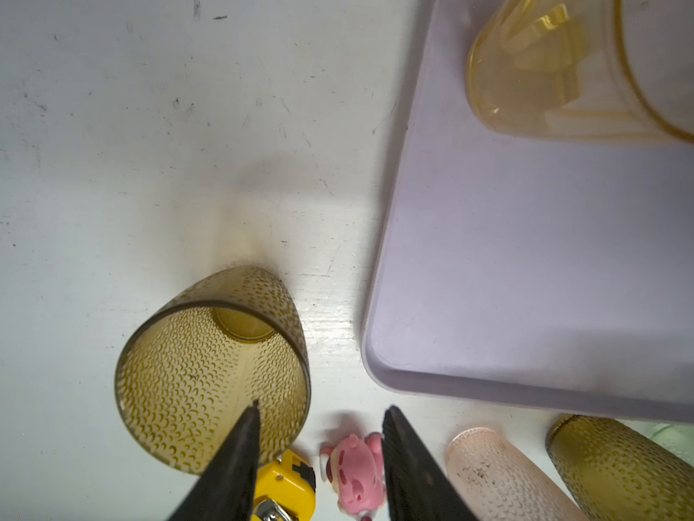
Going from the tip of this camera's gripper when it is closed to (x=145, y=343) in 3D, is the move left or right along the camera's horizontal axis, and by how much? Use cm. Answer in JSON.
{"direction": "left", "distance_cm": 7.1}

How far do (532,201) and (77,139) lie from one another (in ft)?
0.84

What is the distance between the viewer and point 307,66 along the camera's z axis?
0.15 metres

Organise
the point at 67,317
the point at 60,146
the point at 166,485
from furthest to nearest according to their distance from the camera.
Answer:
the point at 166,485, the point at 67,317, the point at 60,146

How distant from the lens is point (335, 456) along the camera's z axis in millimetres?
202

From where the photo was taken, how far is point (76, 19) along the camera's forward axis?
12.8cm

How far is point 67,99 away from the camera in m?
0.14

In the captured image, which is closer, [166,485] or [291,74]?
[291,74]

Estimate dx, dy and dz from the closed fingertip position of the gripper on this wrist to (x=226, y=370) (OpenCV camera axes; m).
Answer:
(-0.059, 0.009, 0.066)

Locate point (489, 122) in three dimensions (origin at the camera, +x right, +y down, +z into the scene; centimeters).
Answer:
(7.3, -6.7, 15.9)

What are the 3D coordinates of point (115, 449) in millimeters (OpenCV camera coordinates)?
(-164, 124, 194)

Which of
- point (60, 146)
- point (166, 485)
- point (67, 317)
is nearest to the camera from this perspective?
point (60, 146)

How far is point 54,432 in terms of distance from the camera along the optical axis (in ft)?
0.60

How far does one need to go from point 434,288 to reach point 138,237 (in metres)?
0.18

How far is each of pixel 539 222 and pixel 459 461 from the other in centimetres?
16.0

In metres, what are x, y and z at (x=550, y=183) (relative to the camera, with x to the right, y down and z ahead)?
(0.118, -0.042, 0.183)

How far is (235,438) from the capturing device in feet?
0.25

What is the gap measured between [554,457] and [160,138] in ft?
1.09

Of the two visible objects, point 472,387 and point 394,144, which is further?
point 472,387

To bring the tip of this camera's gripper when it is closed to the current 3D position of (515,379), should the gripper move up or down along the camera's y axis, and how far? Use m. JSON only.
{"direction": "down", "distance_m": 0.029}

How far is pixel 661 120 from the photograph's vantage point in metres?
0.09

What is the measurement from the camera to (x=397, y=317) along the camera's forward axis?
19.2 cm

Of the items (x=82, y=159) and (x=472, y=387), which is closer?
(x=82, y=159)

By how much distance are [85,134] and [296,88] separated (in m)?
0.11

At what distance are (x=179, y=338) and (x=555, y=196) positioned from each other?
0.23m

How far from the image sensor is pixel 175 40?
137 millimetres

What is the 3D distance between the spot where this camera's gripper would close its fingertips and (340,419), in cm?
13.3
